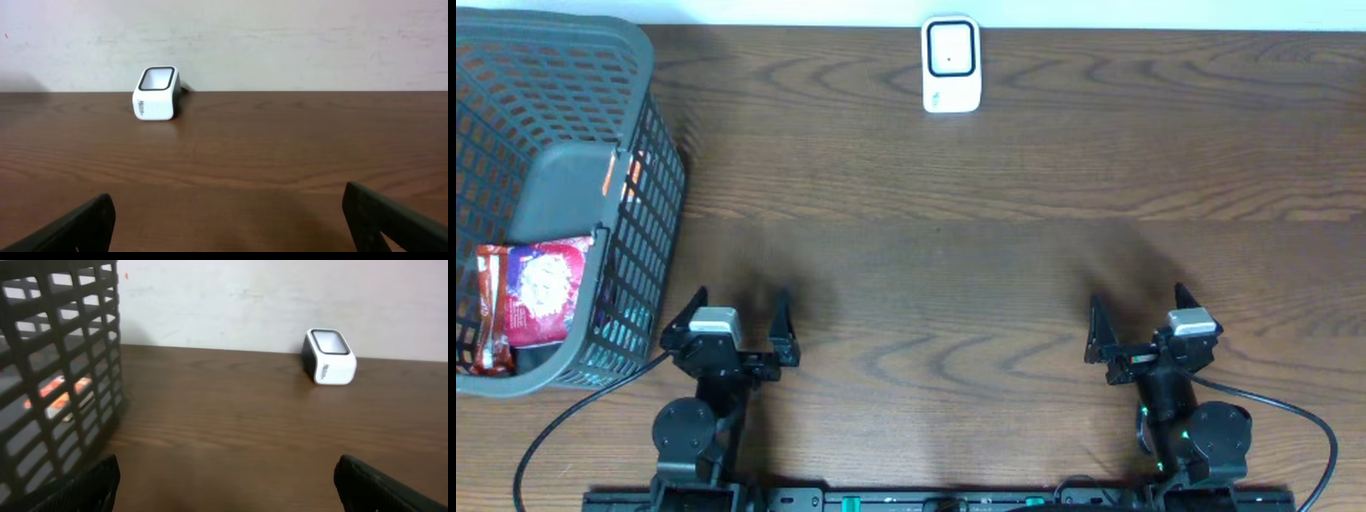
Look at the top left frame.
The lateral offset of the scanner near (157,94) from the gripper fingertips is 13.7 cm left.
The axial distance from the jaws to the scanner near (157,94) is 38.2 cm.
